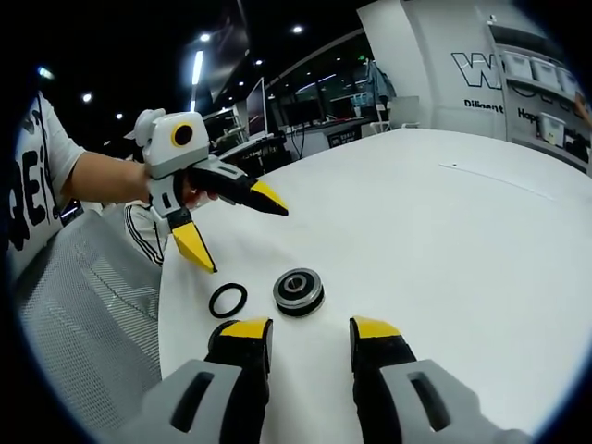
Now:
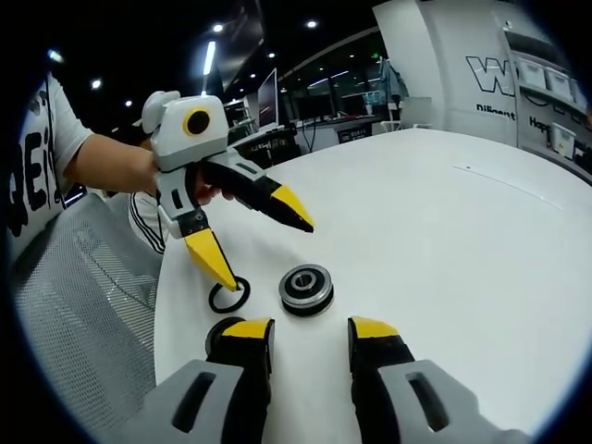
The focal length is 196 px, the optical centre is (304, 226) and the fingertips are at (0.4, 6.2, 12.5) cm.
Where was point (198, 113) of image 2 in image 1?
[183, 127]
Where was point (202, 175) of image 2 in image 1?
[188, 180]
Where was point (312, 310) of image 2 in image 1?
[304, 310]
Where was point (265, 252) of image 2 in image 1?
[253, 254]
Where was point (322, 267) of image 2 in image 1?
[312, 270]
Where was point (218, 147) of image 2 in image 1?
[202, 155]
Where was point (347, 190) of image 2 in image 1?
[335, 194]
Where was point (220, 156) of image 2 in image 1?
[204, 163]
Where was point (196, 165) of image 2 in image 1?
[183, 172]
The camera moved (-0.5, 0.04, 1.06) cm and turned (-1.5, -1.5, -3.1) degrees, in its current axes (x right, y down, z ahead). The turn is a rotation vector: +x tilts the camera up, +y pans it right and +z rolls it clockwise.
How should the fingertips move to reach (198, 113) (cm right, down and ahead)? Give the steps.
In image 1: (183, 127)
Lens distortion: too large to triangulate
Depth ≈ 13.2 cm
Right of the camera ≈ -9.3 cm
Down from the camera ≈ -10.0 cm
Offset = (right, down, depth) - fingertips = (-9.3, -10.0, 13.2) - (0.4, 6.2, 12.5) = (-9.7, -16.2, 0.7) cm
Would the fingertips close on that exact spot? no
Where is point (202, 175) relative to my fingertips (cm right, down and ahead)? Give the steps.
In image 1: (188, 180)
Lens distortion: too large to triangulate
Depth ≈ 19.2 cm
Right of the camera ≈ -11.5 cm
Down from the camera ≈ -5.8 cm
Offset = (right, down, depth) - fingertips = (-11.5, -5.8, 19.2) - (0.4, 6.2, 12.5) = (-11.9, -12.0, 6.7) cm
Would the fingertips close on that exact spot? no
